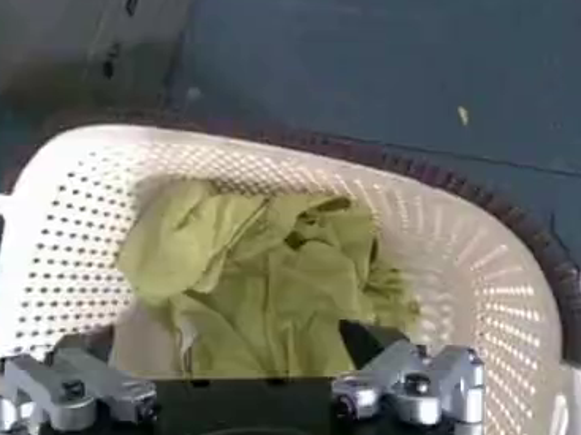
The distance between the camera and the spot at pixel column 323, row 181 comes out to 36.6 centimeters.
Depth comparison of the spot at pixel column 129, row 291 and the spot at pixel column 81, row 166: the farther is the spot at pixel column 129, row 291.
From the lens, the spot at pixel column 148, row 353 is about 52.7 centimeters away.
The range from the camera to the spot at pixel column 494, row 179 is 47.6 centimeters.
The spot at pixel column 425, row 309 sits 47.0 centimeters from the camera.
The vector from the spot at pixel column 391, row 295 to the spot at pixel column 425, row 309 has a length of 3.0 centimeters.
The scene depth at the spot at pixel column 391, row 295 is 46.9 centimeters.
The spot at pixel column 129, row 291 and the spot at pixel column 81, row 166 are 16.0 centimeters apart.
